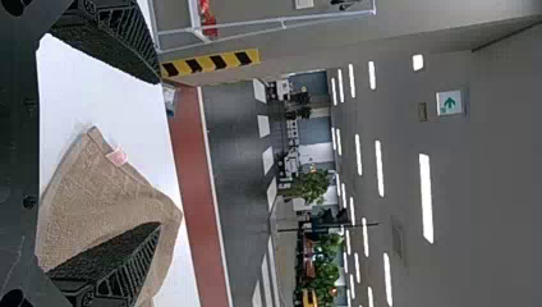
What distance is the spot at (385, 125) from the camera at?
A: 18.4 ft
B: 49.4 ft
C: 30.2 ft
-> A
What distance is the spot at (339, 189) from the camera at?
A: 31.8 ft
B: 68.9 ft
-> A
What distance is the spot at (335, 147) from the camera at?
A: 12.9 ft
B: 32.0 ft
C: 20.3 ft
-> B
